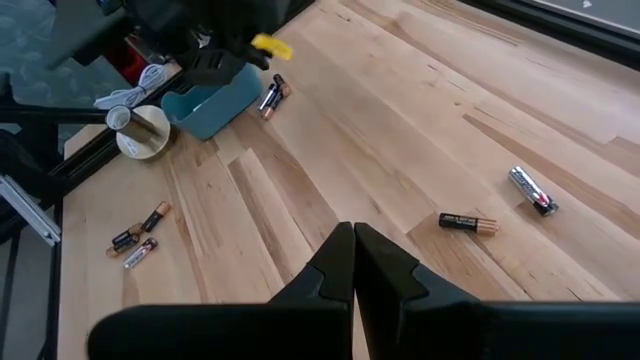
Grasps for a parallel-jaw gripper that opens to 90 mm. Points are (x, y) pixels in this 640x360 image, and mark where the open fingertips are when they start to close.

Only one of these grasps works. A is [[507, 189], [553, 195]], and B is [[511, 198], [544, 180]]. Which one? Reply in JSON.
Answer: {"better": "B", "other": "slips"}

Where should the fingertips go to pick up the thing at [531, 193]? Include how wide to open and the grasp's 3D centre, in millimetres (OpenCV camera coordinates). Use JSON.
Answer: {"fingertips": [[512, 203], [546, 181]], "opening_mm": 36, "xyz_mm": [184, 11, 293]}

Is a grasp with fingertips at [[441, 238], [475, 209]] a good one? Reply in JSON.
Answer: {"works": false, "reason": "slips"}

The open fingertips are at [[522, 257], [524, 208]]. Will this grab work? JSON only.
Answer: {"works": false, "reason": "misses"}

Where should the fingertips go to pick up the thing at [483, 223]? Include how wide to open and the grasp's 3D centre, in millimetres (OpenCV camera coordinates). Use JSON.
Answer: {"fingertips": [[466, 243], [468, 208]], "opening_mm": 35, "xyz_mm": [130, 42, 300]}

